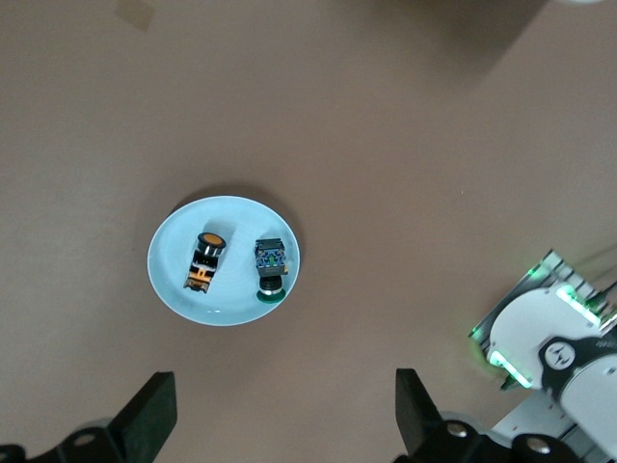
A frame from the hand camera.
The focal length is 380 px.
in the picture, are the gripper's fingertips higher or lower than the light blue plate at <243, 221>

Lower.

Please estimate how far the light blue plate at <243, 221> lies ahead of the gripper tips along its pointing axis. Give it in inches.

11.9 in.

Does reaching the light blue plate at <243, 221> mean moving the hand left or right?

Left.

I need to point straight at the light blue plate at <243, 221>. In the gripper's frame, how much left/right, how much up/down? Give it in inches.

Left by 2.9 in, then up by 2.1 in.

